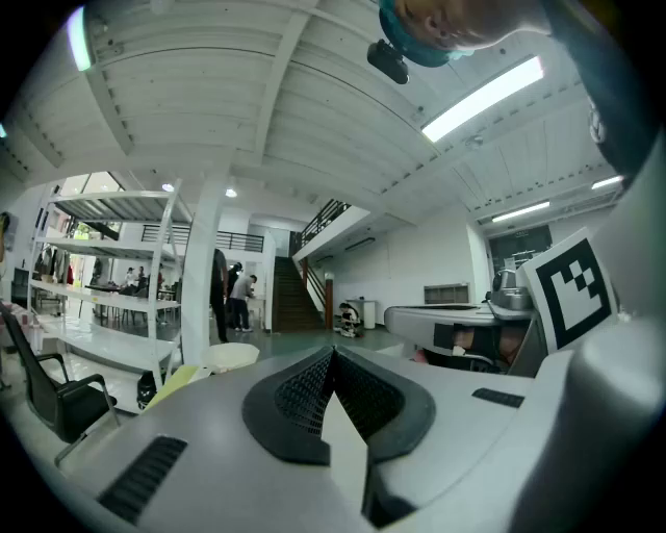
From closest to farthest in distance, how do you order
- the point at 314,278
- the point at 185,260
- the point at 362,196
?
the point at 185,260 < the point at 362,196 < the point at 314,278

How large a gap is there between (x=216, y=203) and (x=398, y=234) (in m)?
3.568

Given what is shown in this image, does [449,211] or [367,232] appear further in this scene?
[367,232]

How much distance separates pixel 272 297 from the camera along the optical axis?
3.322m

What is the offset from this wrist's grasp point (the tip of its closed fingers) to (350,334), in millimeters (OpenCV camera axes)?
(370, 1289, 2946)

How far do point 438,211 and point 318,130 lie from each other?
2.691 m

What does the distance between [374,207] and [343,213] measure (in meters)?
1.047

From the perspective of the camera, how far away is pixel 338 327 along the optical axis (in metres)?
3.631

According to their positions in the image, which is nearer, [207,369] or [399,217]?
[207,369]

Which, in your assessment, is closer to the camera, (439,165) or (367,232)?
(439,165)

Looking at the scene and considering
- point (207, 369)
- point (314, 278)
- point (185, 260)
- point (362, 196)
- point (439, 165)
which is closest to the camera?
point (207, 369)

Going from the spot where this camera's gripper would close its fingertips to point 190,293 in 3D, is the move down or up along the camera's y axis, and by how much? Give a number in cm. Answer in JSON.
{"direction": "down", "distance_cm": 17.1}

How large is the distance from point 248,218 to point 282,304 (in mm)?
5189

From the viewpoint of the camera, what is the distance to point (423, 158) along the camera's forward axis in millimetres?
1631

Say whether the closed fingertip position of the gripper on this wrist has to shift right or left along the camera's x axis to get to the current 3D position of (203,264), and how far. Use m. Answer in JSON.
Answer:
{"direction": "left", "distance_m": 1.225}

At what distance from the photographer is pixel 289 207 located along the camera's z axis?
24.283 feet

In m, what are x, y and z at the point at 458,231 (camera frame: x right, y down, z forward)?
(2.315, -0.681, 2.386)

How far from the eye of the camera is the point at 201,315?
3.888 ft

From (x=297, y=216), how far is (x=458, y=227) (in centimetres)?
681.0

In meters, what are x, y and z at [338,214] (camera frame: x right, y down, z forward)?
(0.192, -1.450, 4.104)

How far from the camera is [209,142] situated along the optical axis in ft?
4.344

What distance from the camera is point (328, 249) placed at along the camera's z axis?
210.62 inches

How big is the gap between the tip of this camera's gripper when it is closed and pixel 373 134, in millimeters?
2067

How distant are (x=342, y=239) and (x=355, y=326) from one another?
249.1cm

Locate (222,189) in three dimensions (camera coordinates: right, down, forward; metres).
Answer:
(-1.198, -0.866, 1.418)

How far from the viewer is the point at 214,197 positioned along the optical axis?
1364 mm

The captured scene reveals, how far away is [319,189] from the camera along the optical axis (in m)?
2.101
